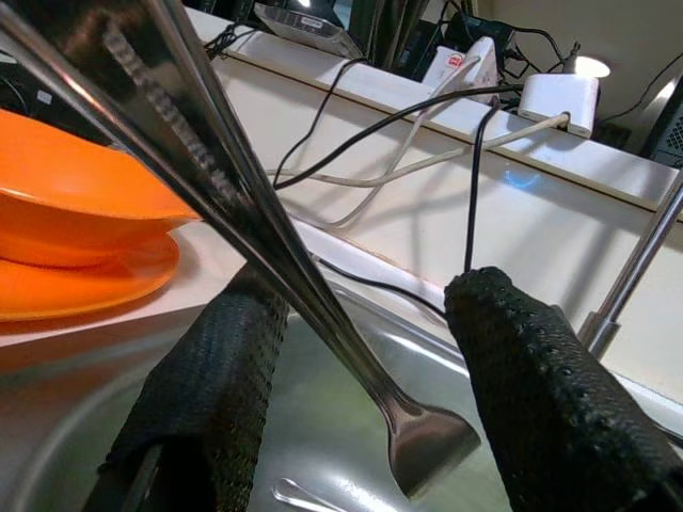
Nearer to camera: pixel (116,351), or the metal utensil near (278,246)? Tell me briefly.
Should be the metal utensil near (278,246).
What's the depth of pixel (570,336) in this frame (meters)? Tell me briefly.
The depth is 0.069 metres.
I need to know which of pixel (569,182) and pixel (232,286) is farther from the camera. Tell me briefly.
Pixel (569,182) is more distant.
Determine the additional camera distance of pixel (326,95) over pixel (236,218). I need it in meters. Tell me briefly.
That's about 0.434 metres.
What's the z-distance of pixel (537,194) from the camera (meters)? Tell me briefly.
About 0.453 metres.
